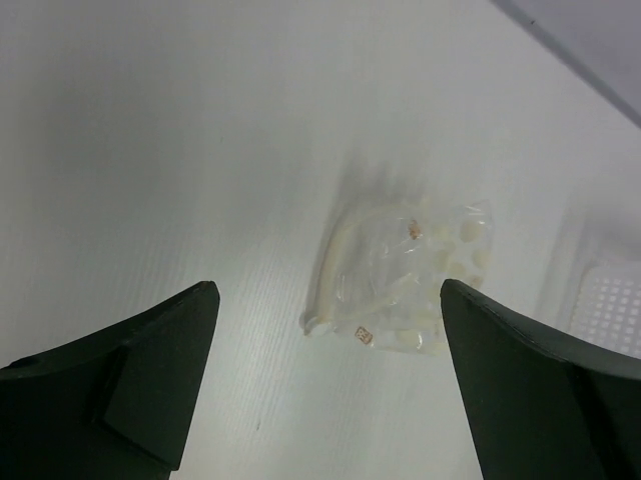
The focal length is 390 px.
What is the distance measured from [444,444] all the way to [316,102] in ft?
1.178

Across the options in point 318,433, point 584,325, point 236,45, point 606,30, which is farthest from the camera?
point 584,325

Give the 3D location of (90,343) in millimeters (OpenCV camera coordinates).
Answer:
(-53, 23, 87)

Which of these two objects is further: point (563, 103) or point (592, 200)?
point (592, 200)

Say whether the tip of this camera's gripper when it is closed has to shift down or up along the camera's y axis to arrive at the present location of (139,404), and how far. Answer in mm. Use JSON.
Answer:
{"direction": "down", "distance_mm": 19}

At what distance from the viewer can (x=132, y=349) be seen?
3.40 inches

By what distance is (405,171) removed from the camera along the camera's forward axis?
34.5 cm

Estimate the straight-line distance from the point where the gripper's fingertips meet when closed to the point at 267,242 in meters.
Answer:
0.149

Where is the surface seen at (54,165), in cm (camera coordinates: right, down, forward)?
(-15.7, -4.4, 22.4)

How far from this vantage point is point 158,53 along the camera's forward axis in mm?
244

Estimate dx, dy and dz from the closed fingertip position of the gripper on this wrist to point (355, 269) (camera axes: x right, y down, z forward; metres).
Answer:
(0.024, 0.005, 0.180)

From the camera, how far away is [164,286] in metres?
0.259

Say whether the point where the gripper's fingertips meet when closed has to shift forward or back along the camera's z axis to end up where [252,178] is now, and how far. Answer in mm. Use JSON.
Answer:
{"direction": "forward", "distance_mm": 132}

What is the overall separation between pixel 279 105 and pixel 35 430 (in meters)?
0.259

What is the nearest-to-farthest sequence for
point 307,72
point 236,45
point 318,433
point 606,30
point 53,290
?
1. point 53,290
2. point 236,45
3. point 307,72
4. point 318,433
5. point 606,30

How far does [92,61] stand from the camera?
22.8cm

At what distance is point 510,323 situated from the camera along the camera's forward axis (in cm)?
9.8

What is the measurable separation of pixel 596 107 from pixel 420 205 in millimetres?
303

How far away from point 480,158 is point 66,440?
39.5 cm

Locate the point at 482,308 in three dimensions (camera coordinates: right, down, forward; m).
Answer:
(0.045, 0.019, 0.111)

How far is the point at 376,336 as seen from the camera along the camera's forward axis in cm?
34.7

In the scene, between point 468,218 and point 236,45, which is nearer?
point 236,45

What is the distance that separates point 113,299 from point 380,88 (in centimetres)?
25.5

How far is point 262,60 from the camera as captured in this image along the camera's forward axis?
0.276 metres

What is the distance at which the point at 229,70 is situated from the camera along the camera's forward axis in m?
0.266

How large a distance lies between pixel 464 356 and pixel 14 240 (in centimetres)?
24.3

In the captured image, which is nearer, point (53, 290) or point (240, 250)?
point (53, 290)
